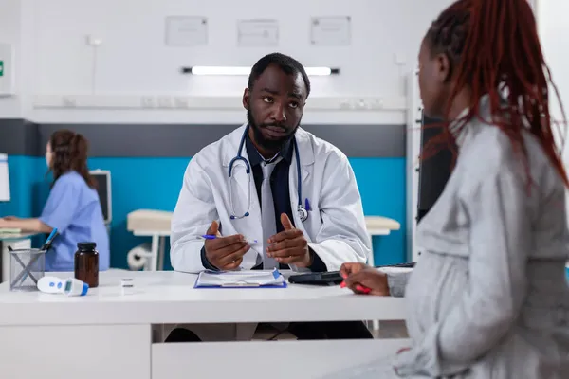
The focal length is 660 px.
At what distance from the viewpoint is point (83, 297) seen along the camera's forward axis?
4.43ft

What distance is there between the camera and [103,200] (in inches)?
180

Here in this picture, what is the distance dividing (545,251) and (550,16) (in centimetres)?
331

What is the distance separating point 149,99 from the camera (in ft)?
15.7

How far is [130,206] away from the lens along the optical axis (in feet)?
16.0

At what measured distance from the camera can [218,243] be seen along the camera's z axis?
162 cm

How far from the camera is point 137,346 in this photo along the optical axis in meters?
1.31

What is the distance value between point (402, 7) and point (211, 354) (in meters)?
4.20

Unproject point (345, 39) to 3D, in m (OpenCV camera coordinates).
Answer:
(0.46, -1.14, 4.98)

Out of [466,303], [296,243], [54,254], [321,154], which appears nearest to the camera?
[466,303]

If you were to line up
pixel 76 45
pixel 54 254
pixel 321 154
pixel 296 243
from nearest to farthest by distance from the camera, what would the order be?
1. pixel 296 243
2. pixel 321 154
3. pixel 54 254
4. pixel 76 45

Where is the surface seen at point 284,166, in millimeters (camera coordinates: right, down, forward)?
(1, -71, 1999)

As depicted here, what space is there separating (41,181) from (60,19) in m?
1.22

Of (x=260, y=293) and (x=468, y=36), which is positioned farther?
(x=260, y=293)

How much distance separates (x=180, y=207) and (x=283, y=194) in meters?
0.31

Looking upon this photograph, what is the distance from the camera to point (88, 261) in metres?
1.49

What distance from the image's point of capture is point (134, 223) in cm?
442

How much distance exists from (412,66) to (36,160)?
287cm

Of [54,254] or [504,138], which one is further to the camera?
[54,254]

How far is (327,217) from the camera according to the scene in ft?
6.36

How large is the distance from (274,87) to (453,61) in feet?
3.26

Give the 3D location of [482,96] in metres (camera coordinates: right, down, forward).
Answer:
(0.29, -0.14, 0.96)

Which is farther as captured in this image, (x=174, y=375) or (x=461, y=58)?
(x=174, y=375)
